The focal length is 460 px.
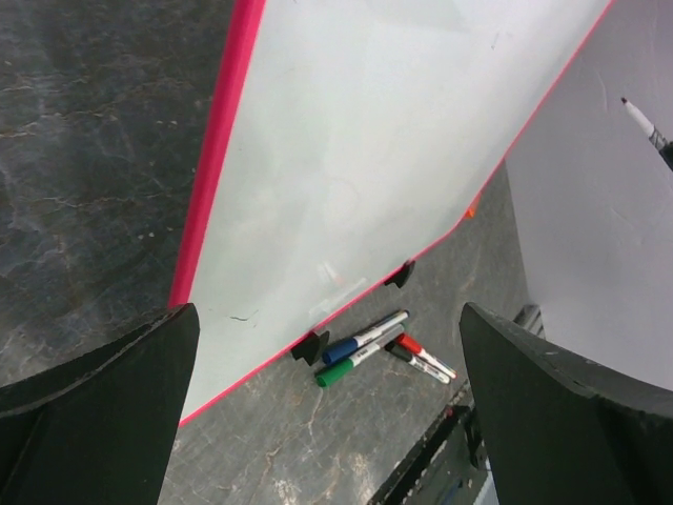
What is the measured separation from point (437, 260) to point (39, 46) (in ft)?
1.514

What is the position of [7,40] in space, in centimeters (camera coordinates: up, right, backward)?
(10.8, -16.7, -22.9)

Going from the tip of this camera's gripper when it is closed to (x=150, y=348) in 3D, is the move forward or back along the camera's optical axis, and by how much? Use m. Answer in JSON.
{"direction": "back", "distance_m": 0.041}

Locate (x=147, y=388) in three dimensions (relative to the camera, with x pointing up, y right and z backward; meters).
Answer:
(-0.032, -0.045, -0.107)

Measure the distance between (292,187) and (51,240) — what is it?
0.470 feet

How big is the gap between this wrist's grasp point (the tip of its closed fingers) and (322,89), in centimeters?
7.5

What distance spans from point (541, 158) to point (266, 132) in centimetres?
78.1

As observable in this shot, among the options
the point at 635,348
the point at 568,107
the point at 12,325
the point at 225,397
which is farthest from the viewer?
the point at 635,348

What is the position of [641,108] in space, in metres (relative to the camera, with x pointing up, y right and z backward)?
(0.225, 0.479, -0.712)

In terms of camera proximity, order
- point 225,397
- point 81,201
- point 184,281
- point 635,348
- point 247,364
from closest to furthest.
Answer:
point 184,281 → point 81,201 → point 247,364 → point 225,397 → point 635,348

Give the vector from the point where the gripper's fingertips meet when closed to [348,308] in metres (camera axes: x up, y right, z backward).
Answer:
(-0.033, 0.014, -0.275)

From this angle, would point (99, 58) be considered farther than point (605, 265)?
No

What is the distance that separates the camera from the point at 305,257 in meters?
0.243

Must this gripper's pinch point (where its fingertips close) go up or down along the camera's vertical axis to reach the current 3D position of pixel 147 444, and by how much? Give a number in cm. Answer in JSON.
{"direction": "down", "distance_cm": 2.7}

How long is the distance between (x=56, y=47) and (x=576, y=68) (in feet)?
2.511

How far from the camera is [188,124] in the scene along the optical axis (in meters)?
0.309

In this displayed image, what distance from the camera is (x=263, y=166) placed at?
15.9 cm

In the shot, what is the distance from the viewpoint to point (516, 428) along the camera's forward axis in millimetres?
102

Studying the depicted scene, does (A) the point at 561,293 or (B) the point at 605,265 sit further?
(A) the point at 561,293

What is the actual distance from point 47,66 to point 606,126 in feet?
2.590

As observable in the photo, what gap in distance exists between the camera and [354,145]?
0.202 meters

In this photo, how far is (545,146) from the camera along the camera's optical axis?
805 mm

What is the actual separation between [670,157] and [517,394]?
1.318 ft

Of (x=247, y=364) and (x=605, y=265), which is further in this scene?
(x=605, y=265)

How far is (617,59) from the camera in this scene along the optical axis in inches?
28.00

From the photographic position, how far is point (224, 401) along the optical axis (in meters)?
0.312

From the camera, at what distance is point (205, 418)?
0.981ft
